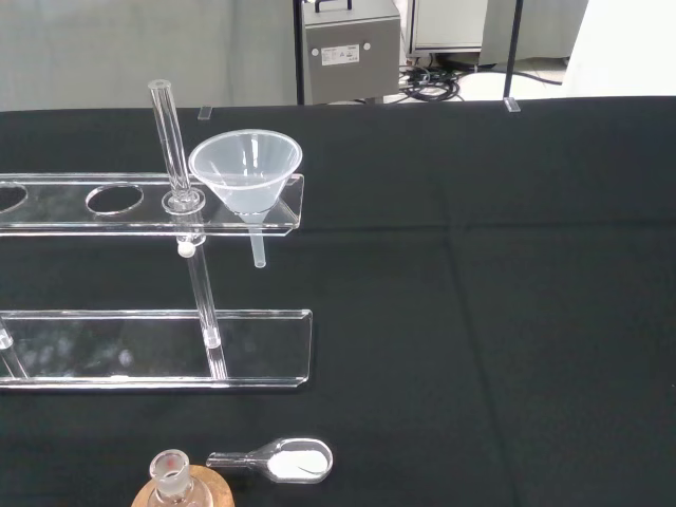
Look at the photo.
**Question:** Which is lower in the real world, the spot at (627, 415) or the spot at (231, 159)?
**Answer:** spot at (627, 415)

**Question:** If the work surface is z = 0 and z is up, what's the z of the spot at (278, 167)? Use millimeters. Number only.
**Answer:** 208

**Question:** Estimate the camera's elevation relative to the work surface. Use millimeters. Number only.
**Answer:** 497

